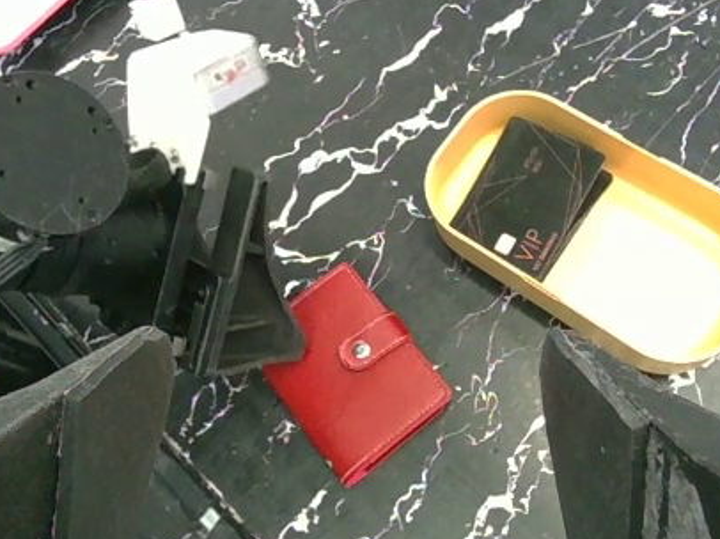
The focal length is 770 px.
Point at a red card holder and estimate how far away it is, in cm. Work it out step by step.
Pixel: (360, 390)
Edge pixels: (293, 301), (403, 442)
Size in pixels = sqrt((403 - 293)^2 + (442 - 301)^2) = 179 px
Real size: about 10.5 cm
Depth = focal length * real size / size in pixels = 770 * 10.5 / 179 = 45.2 cm
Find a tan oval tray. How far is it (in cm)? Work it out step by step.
Pixel: (658, 279)
Edge pixels: (546, 309), (645, 151)
Size in pixels = sqrt((645 - 546)^2 + (309 - 151)^2) = 186 px
Real size: about 10.8 cm
Depth = focal length * real size / size in pixels = 770 * 10.8 / 186 = 44.7 cm
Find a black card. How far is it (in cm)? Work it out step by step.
Pixel: (529, 203)
Edge pixels: (500, 254), (566, 136)
Size in pixels = sqrt((566 - 500)^2 + (254 - 136)^2) = 135 px
Real size: about 8.1 cm
Depth = focal length * real size / size in pixels = 770 * 8.1 / 135 = 46.2 cm
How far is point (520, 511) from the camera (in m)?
0.413
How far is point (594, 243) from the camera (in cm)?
45.1
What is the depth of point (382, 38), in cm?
53.3
